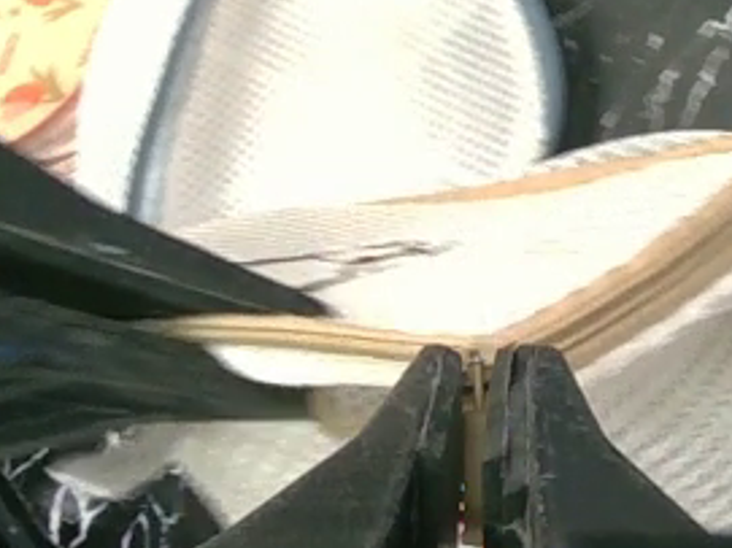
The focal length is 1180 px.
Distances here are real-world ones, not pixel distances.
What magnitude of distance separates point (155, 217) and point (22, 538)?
20.6 centimetres

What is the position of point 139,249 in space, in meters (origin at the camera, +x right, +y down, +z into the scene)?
(-0.031, -0.004, 0.175)

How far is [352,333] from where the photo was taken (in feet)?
0.549

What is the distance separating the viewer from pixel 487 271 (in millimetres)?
177

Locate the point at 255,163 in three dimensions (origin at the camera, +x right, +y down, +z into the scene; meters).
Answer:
(-0.037, -0.039, 0.423)

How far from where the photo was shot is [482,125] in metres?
0.384

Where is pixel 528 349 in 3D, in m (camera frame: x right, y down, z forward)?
(0.020, 0.009, 0.144)

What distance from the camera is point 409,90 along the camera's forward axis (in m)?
0.403

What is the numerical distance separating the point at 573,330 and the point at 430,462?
0.058 metres

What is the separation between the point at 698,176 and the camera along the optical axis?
19.2 centimetres

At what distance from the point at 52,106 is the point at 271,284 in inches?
13.91

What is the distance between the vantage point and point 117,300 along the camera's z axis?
0.599 ft

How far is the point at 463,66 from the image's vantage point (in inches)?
15.35

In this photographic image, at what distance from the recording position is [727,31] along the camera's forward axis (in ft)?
1.157

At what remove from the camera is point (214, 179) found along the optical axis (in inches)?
16.38
